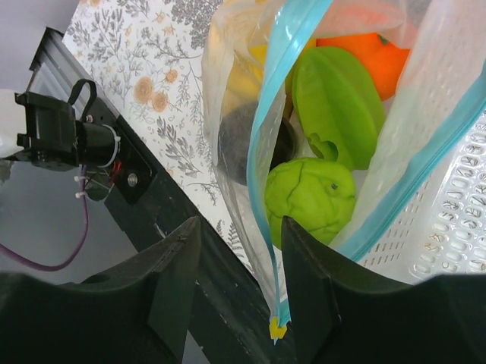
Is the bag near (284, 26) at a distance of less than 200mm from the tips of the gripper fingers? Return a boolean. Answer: True
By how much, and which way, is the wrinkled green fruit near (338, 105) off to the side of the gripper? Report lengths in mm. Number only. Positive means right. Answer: +60
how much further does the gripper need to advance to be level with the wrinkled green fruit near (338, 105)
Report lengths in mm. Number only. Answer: 76
